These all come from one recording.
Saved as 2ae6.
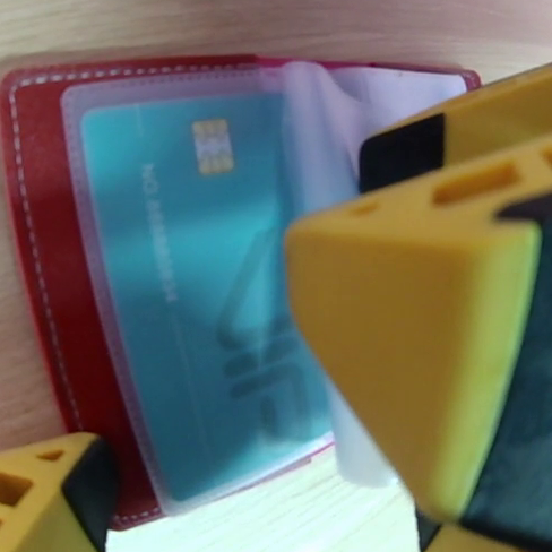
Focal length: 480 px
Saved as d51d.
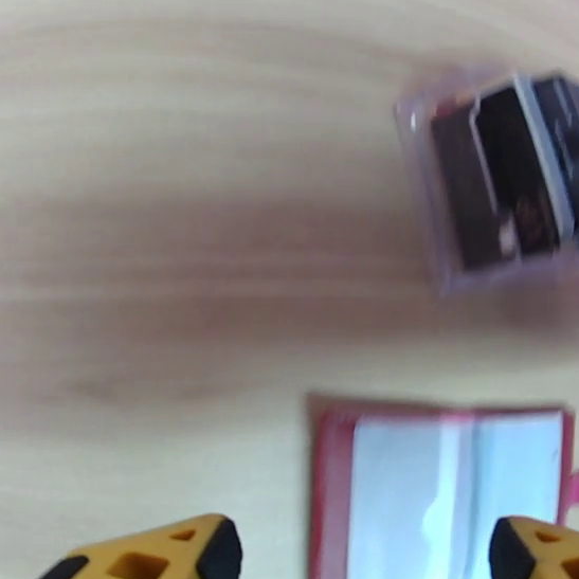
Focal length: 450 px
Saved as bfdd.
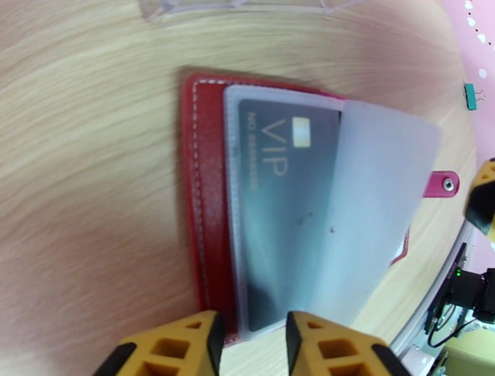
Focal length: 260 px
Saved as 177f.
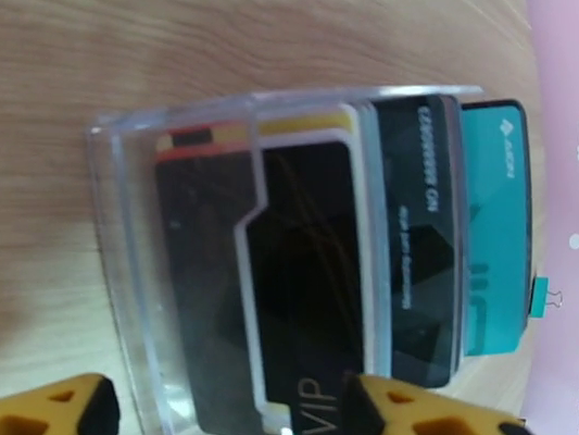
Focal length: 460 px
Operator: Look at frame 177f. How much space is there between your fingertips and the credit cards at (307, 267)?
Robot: 34 millimeters
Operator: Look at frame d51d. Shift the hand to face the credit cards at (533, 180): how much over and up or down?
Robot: right: 78 millimeters / up: 56 millimeters
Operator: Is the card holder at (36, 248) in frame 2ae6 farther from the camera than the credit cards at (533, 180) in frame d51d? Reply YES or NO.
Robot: NO
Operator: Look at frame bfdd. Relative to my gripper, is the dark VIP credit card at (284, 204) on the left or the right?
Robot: right
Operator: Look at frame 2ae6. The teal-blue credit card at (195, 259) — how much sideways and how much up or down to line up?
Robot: left: 15 millimeters / up: 33 millimeters
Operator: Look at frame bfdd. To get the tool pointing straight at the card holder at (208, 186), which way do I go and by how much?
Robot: left: 15 millimeters / up: 49 millimeters
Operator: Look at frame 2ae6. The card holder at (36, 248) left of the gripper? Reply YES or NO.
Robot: YES
